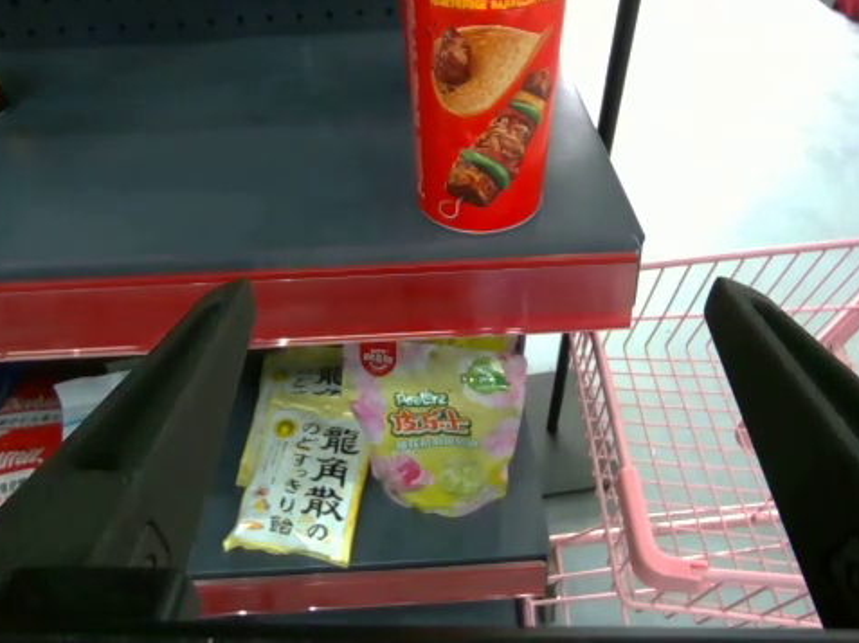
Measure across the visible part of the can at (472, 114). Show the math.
Physical size ≈ 6.3 cm
Edge pixels: (413, 114), (551, 114)
Apparent size = 551 − 413 = 138 px
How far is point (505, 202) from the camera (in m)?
0.284
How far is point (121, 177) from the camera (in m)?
0.340
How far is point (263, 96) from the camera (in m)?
0.407
